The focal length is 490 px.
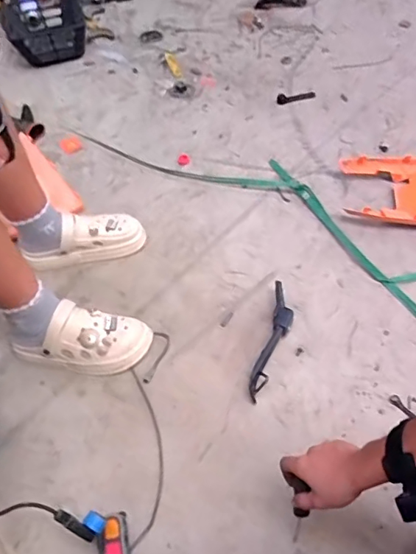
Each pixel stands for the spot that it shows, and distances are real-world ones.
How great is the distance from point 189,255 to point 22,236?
34.2 cm

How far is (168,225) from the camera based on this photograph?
3.917 ft

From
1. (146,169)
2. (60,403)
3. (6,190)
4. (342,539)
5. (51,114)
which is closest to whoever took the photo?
(342,539)

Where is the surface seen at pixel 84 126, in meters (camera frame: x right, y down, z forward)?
(-0.346, -0.421, 1.535)

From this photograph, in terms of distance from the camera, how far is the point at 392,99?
4.860 feet

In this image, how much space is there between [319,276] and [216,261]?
9.10 inches

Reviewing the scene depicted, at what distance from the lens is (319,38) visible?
1.776m

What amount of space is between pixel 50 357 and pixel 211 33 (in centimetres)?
139.7

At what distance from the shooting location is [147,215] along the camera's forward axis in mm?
1233

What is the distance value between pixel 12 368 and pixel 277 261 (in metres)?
0.577

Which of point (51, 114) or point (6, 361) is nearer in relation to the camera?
point (6, 361)

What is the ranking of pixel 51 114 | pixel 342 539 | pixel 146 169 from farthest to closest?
1. pixel 51 114
2. pixel 146 169
3. pixel 342 539

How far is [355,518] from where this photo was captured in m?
0.694

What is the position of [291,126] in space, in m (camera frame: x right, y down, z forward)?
(0.243, -0.421, 1.437)

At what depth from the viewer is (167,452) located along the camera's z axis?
31.85 inches

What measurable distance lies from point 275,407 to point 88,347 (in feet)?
1.187

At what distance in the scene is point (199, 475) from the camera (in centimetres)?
77.3

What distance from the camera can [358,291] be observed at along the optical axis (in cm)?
100.2

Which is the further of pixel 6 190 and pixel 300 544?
pixel 6 190

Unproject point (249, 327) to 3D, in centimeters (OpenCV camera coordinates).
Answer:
(8.6, 10.4, 96.6)

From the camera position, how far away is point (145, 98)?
1608mm

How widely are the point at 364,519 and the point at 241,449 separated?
0.229m
